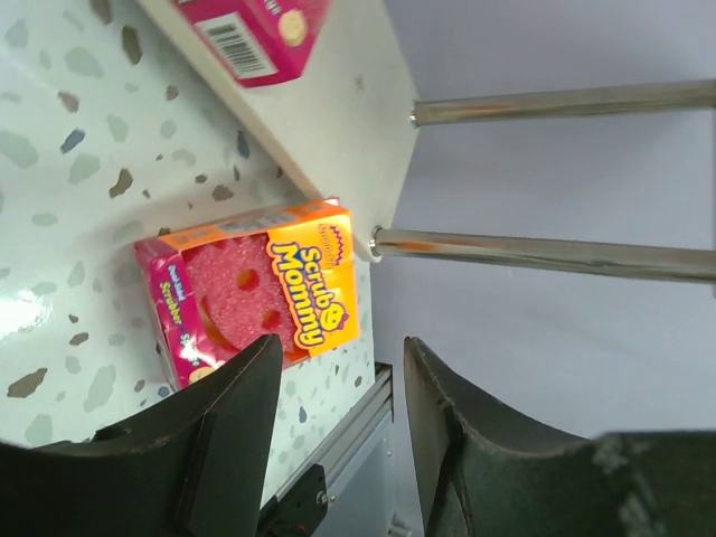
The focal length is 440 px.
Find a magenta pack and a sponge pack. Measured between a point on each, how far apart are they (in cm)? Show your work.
Magenta pack: at (262, 39), depth ≈ 20.9 cm
Sponge pack: at (229, 282), depth ≈ 26.8 cm
Gap across the image ≈ 12.3 cm
Depth gap = 26.8 - 20.9 = 5.9 cm
Distance = √(gap across the image² + depth gap²) = √(12.3² + 5.9²) = 13.6 cm
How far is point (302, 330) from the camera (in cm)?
30.8
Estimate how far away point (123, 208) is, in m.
0.260
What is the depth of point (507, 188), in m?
0.497
